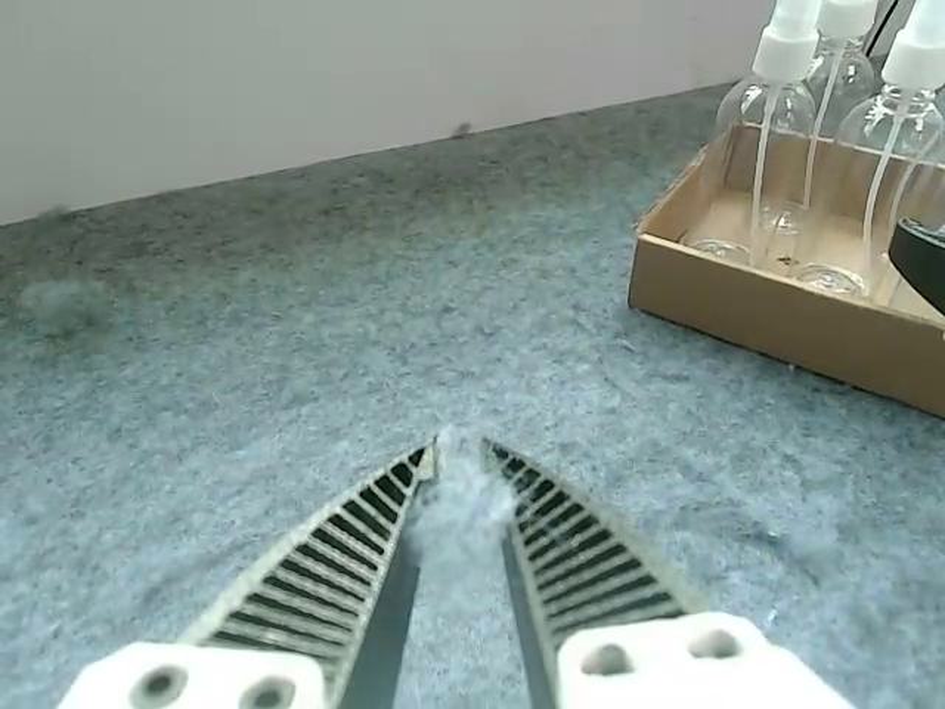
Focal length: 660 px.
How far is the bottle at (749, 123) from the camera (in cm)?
32.0
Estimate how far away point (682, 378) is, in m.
0.293
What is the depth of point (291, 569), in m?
0.100
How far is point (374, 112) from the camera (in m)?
0.448
